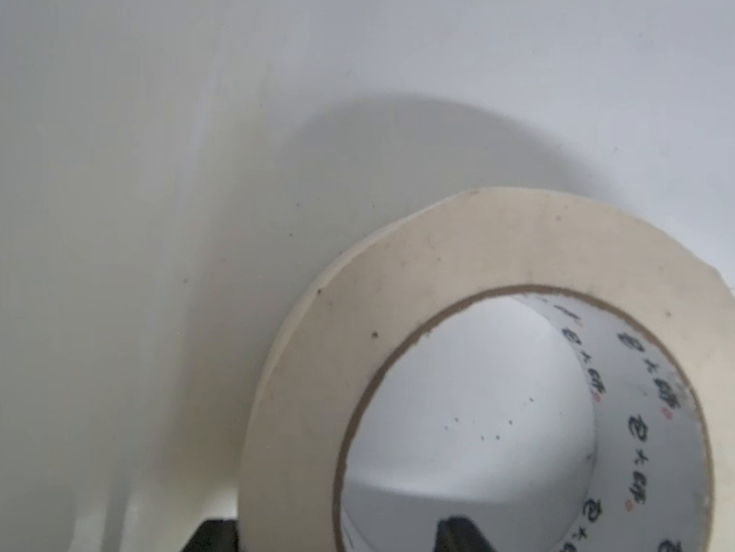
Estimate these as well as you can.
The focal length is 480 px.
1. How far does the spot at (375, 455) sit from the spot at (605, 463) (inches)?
2.5 in.
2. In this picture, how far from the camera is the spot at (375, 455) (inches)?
5.1 in.
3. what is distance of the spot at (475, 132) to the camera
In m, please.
0.134 m.
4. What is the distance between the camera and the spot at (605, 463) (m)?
0.135 m.
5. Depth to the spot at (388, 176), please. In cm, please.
13.0 cm.
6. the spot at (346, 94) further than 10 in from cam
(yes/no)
No.
